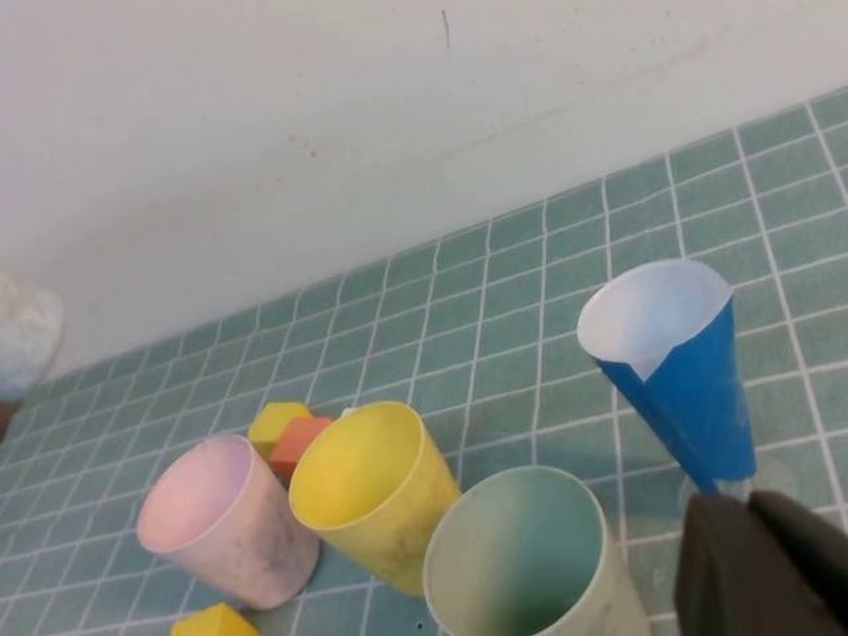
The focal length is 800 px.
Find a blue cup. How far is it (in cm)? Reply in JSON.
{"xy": [655, 327], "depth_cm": 31.5}
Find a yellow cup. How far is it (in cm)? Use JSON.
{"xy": [375, 486], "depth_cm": 44.3}
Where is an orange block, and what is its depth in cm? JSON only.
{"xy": [301, 429], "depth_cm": 53.1}
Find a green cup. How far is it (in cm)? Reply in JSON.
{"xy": [522, 562], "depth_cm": 36.7}
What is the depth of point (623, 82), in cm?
55.9
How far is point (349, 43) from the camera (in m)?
0.560
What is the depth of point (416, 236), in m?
0.671
